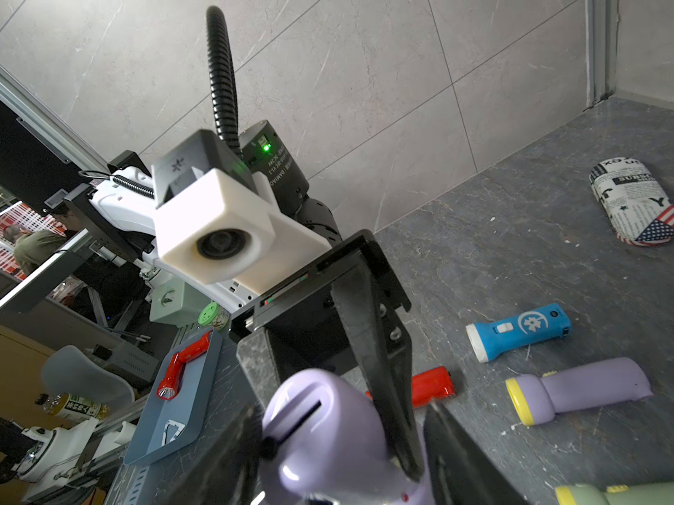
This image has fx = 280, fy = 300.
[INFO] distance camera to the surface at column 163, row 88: 56.6 cm
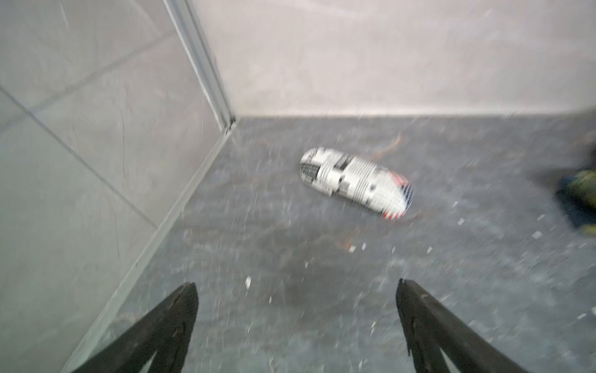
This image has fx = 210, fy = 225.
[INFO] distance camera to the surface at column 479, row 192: 27.7 cm
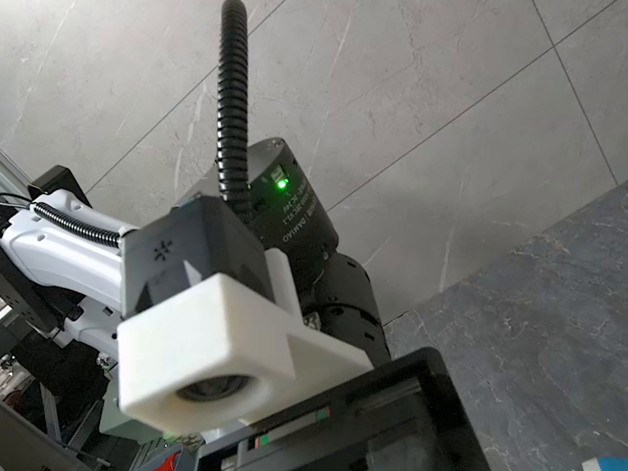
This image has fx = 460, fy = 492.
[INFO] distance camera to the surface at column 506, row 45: 59.7 cm
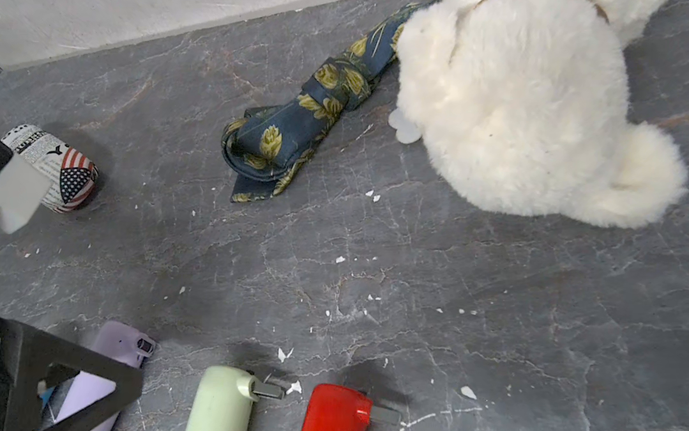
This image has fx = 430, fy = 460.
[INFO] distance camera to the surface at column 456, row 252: 28.0 cm
